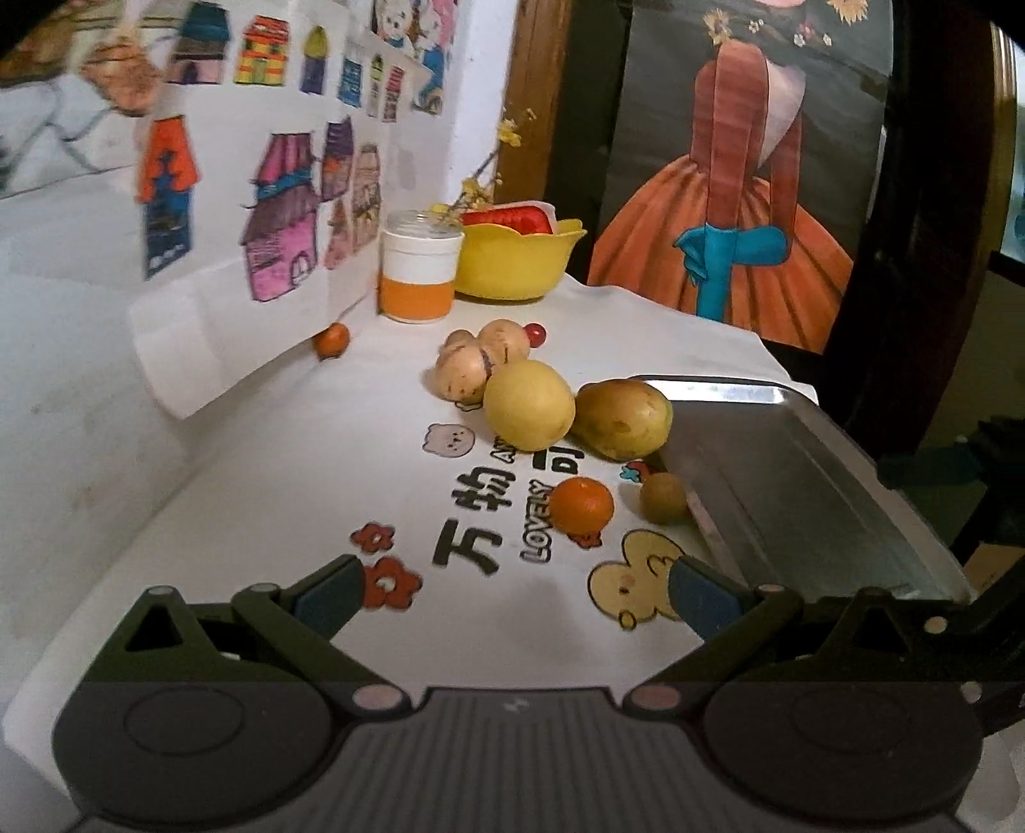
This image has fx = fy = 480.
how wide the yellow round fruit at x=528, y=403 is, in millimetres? 57
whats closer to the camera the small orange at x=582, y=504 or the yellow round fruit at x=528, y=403 small orange
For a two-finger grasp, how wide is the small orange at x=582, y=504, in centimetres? 3.3
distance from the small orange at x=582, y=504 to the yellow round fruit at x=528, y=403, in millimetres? 73
